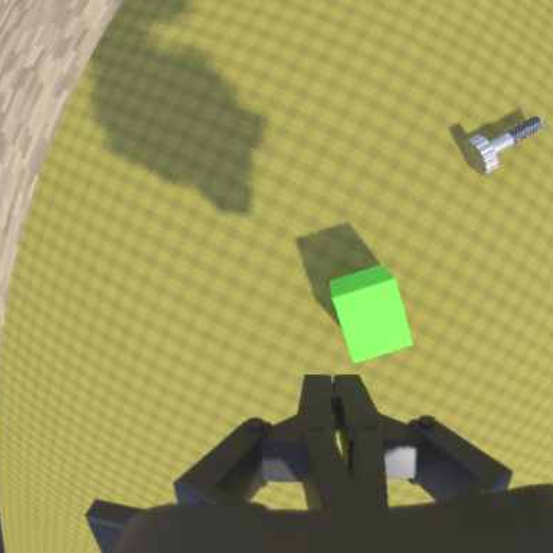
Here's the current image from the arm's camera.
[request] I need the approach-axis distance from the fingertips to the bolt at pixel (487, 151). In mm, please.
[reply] Approx. 85 millimetres.
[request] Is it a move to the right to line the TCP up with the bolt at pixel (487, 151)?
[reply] Yep.
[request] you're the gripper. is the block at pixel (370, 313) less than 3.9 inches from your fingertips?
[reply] Yep.
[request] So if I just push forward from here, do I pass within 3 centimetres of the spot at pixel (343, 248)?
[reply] Nope.
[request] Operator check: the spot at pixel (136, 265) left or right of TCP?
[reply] Left.
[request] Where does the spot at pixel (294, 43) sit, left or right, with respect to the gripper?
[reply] Left.
